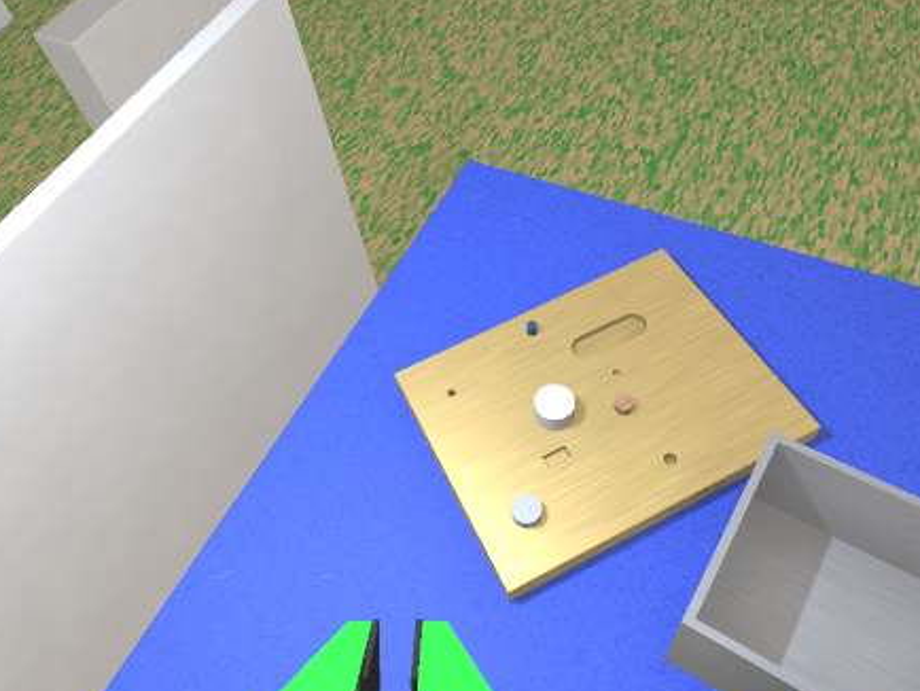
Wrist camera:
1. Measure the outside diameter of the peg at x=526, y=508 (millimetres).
about 18 mm
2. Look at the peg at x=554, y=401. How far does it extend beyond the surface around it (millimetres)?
about 15 mm
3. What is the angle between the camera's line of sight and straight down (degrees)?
about 34 deg
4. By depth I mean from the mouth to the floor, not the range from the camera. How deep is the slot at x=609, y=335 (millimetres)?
about 6 mm
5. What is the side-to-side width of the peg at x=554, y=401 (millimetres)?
about 25 mm
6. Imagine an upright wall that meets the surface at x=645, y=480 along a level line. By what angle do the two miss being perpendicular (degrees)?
about 0 deg
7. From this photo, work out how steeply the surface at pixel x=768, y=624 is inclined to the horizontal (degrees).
about 0 deg
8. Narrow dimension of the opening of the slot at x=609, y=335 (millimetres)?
about 19 mm
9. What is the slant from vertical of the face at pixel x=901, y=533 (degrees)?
about 0 deg
